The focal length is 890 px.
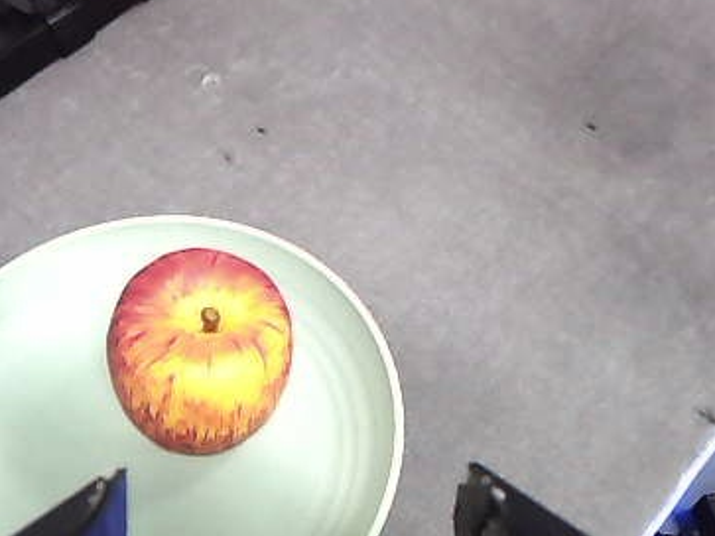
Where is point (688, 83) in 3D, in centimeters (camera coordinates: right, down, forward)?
(17.0, -9.5, 48.5)

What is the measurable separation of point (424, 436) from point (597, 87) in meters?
0.222

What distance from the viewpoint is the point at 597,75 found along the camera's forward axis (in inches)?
19.18

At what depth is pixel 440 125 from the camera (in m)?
0.466

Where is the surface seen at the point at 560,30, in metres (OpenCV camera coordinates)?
(0.110, -0.129, 0.507)

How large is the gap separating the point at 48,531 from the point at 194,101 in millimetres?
391

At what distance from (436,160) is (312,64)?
0.309 ft

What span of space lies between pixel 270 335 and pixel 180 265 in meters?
0.044

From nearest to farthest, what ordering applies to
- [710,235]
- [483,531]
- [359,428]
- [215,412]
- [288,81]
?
[483,531], [215,412], [359,428], [710,235], [288,81]

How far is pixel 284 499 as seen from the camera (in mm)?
341

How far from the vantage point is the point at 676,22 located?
0.512 meters

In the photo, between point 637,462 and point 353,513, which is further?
point 637,462

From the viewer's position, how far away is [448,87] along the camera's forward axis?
0.481 metres

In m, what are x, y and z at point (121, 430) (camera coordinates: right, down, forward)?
(-0.097, 0.067, 0.359)

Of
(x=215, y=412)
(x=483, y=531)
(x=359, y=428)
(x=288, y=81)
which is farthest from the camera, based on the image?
(x=288, y=81)

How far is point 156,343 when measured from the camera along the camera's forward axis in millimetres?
313

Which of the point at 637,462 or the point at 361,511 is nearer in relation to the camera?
the point at 361,511

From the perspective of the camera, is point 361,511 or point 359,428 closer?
point 361,511

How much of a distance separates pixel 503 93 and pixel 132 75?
19.8 centimetres

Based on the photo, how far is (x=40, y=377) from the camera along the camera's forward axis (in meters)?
0.368

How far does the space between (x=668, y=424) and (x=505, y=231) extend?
4.48 inches

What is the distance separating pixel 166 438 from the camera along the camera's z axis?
323 mm

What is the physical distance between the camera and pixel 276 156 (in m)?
0.452
